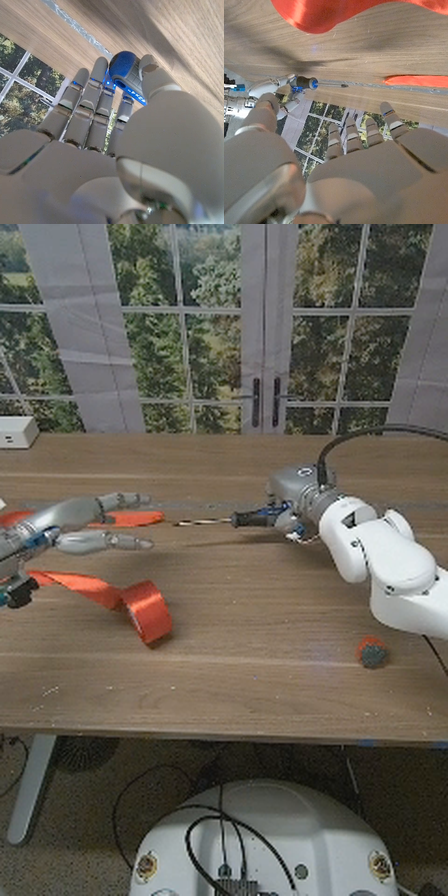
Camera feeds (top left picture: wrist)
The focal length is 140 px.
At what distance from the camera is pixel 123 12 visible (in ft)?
0.536

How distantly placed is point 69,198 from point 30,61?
460 mm

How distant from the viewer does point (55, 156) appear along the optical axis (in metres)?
0.065

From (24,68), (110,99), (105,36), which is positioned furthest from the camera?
(24,68)

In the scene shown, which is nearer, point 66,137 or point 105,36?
point 66,137

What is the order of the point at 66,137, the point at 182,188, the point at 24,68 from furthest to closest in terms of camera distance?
1. the point at 24,68
2. the point at 66,137
3. the point at 182,188

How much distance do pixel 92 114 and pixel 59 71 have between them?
0.369 meters

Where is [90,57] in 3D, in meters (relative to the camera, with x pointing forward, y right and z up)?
(0.281, -0.043, 0.101)

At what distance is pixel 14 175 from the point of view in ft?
0.174

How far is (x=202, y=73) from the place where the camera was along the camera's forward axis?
0.623 ft

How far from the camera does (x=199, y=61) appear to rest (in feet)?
0.573

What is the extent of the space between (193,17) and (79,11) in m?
0.140

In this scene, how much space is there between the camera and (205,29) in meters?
0.138

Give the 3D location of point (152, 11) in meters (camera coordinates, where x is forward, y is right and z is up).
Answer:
(0.147, 0.042, 0.096)

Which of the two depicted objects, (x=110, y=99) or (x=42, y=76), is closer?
(x=110, y=99)

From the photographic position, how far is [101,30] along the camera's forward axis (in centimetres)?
20.3

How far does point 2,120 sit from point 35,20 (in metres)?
0.264

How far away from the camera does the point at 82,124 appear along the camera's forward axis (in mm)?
119

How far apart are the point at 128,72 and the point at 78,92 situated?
0.050 m

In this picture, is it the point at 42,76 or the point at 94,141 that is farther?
the point at 42,76

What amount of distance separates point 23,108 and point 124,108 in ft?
1.227

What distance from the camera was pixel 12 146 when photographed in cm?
6.4

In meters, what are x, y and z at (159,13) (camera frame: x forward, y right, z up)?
(0.146, 0.049, 0.094)
